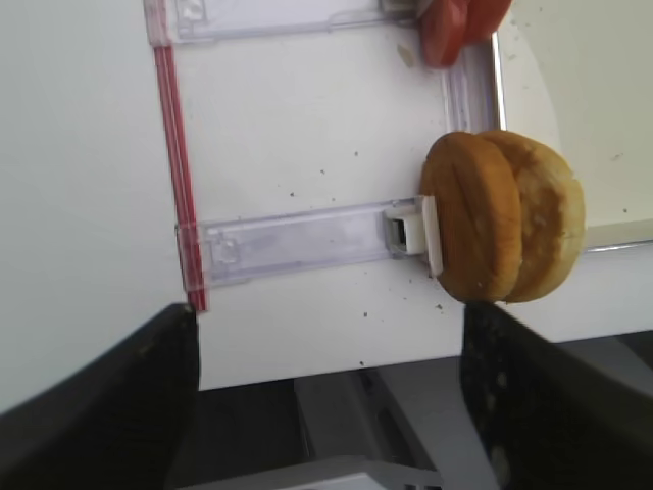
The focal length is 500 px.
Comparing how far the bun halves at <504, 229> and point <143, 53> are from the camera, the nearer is the bun halves at <504, 229>.
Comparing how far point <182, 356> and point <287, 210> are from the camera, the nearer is point <182, 356>.
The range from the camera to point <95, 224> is 28.8 cm.
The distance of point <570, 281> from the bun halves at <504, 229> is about 13.2 cm.
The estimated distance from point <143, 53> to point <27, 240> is 12.4 cm.
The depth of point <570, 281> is 31.4 cm.
